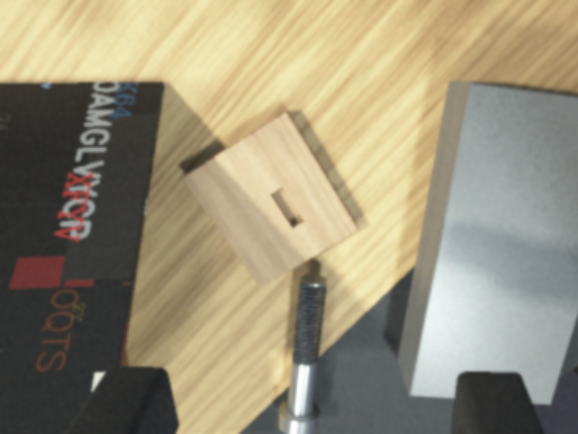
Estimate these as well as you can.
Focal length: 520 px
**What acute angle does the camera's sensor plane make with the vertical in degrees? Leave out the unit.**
75

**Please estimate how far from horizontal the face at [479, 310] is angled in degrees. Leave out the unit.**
0

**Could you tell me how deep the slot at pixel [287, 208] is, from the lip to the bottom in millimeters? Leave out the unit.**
6

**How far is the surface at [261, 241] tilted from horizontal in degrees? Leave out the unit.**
0

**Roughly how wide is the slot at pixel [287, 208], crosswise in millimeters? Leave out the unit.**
7

